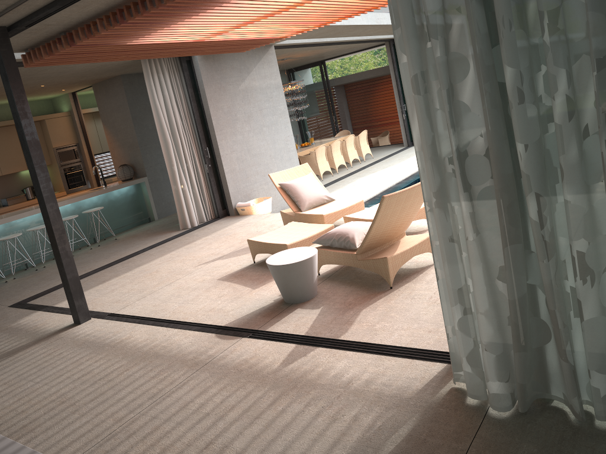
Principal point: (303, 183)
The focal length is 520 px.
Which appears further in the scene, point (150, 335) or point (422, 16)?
point (150, 335)

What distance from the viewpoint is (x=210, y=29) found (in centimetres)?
624

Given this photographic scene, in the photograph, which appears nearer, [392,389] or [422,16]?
[422,16]

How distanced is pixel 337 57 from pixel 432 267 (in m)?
13.8

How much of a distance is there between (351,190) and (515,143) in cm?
866

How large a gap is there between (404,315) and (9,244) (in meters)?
7.14

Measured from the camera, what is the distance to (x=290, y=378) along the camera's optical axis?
3318 millimetres

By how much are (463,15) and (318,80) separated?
52.8 ft

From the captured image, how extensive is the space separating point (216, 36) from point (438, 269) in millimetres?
5150

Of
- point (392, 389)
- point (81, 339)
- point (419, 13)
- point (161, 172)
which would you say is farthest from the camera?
point (161, 172)

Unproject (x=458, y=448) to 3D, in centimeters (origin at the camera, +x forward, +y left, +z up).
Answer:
(238, -71, -121)

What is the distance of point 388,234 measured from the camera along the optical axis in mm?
4750

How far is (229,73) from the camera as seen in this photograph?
9.52 m

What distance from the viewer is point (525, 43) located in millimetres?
2158

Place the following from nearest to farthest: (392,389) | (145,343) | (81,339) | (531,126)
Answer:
(531,126) < (392,389) < (145,343) < (81,339)

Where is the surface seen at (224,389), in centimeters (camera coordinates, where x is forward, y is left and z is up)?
(336, 50, -133)

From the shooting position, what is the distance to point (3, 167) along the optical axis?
1048cm

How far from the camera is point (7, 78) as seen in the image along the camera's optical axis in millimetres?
4857

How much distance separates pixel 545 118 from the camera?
2.30m

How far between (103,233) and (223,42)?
180 inches

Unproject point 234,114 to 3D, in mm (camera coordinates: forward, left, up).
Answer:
(9542, 1247, 1245)

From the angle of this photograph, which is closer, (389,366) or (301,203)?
(389,366)

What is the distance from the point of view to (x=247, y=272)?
19.1 feet
